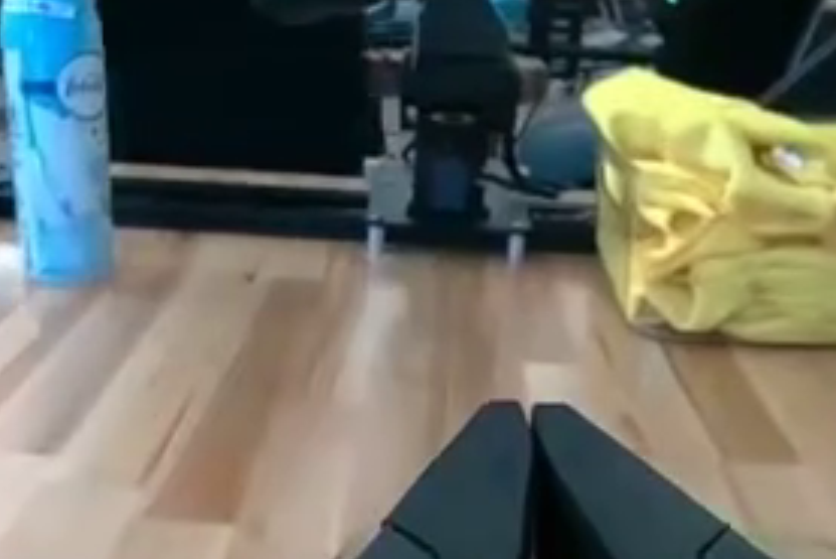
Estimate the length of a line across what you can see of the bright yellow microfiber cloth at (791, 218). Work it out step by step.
Real size ≈ 13.9 cm
Endpoints: (772, 342), (806, 124)
Size in the image = sqrt((806 - 772)^2 + (342 - 124)^2) = 221 px
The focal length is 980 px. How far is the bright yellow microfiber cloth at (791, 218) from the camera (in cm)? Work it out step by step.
Depth = focal length * real size / size in the image = 980 * 13.9 / 221 = 61.6 cm
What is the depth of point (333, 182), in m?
0.880
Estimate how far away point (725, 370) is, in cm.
58.4
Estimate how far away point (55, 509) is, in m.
0.411
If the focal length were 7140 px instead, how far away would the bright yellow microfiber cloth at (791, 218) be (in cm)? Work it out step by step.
Depth = focal length * real size / size in the image = 7140 * 13.9 / 221 = 449.1 cm
